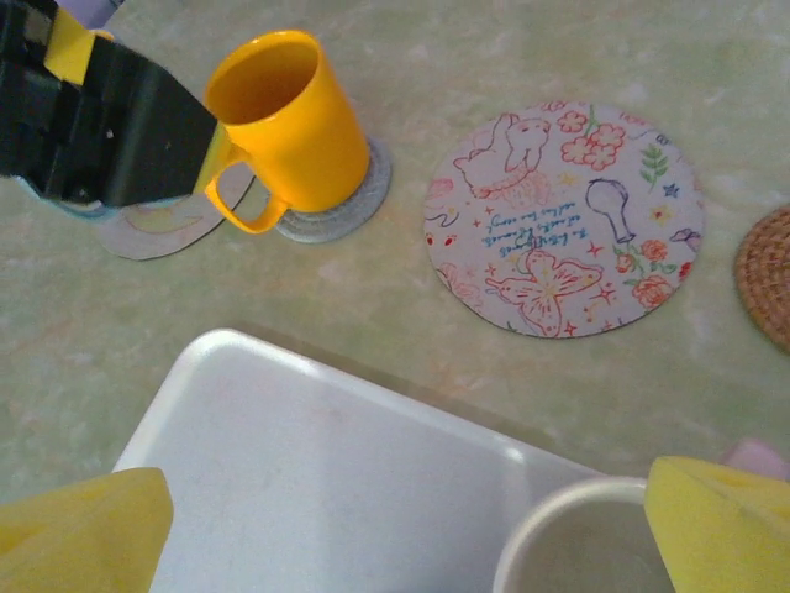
Which side edge, left or right, could the yellow cup reach only after the longer sideways trip?
Right

Bucketing x into two bins where bin 0 is the right half, which does the yellow cup fall in, column 0 or column 1?
Column 1

